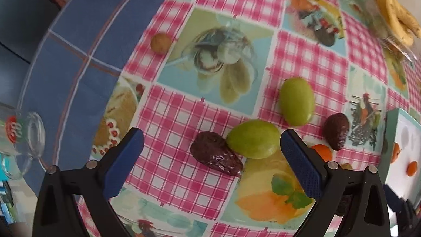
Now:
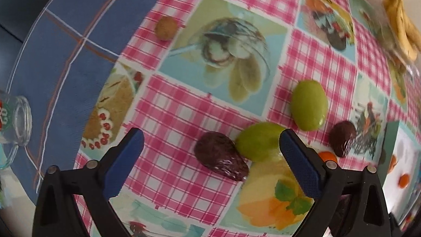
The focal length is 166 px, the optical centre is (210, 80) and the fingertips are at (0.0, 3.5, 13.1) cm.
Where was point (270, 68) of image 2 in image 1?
[258, 70]
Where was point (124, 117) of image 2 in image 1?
[129, 124]
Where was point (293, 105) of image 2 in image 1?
[282, 103]
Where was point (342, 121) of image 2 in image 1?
[335, 114]
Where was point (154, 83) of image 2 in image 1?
[154, 92]
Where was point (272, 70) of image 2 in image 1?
[259, 72]
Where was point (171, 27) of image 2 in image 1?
[165, 42]
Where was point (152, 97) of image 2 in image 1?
[152, 105]
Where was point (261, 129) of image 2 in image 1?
[252, 127]
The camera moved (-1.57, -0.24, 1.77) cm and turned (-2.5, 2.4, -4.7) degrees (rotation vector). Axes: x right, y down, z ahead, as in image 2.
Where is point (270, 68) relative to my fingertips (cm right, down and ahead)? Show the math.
Match in image 1: (258, 70)
Lens distortion: too large to triangulate
Depth ≈ 16.9 cm
Right of the camera ≈ 6.4 cm
Down from the camera ≈ -1.3 cm
From the fingertips = (right, down, depth) - fingertips = (6.4, -1.3, 16.9) - (0.0, 3.5, 13.1) = (6.4, -4.8, 3.8) cm
Is that point where the fingertips would close? no
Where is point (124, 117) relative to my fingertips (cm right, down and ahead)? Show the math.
Match in image 1: (129, 124)
Lens distortion: too large to triangulate
Depth ≈ 14.7 cm
Right of the camera ≈ -8.6 cm
Down from the camera ≈ 3.7 cm
From the fingertips = (right, down, depth) - fingertips = (-8.6, 3.7, 14.7) - (0.0, 3.5, 13.1) = (-8.6, 0.2, 1.6) cm
Is that point where the fingertips would close? no
